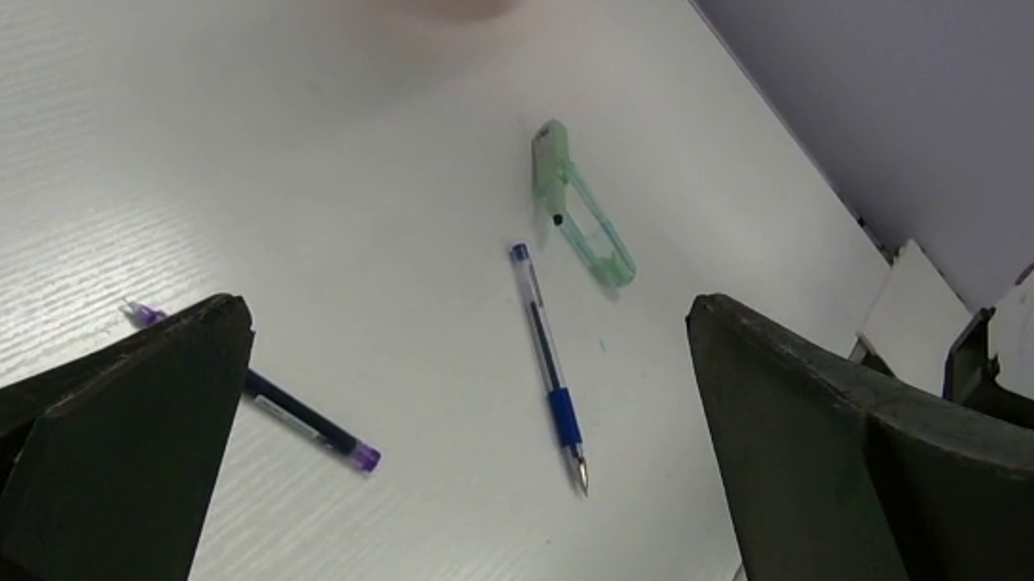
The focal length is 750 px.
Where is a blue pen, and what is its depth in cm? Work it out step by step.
Location: (547, 365)
Edges: (519, 243), (584, 495)
Size in pixels = √((584 − 519)² + (495 − 243)²) = 260 px
True size ≈ 13.7 cm
Depth = focal length × true size / size in pixels = 750 × 13.7 / 260 = 39.5 cm
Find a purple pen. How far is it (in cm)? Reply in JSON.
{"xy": [264, 399], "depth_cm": 30.1}
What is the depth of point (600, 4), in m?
0.601
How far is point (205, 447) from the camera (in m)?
0.128
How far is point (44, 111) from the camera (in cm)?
30.7
